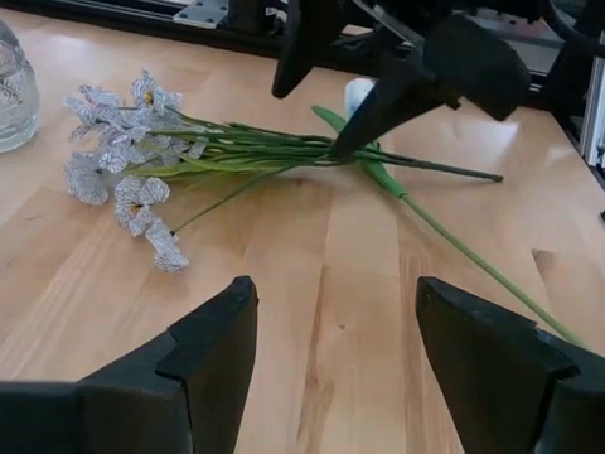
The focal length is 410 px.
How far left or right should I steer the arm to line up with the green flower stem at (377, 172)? 5.0 cm to the right
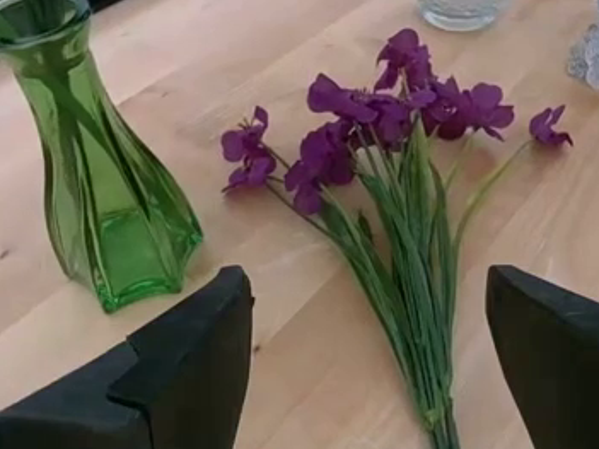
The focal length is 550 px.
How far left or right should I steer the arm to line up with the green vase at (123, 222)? 9.3 cm to the left
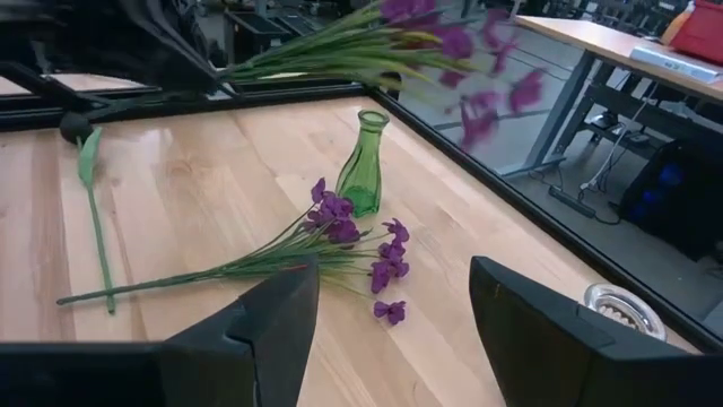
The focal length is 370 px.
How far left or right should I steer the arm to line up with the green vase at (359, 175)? 1.6 cm to the left
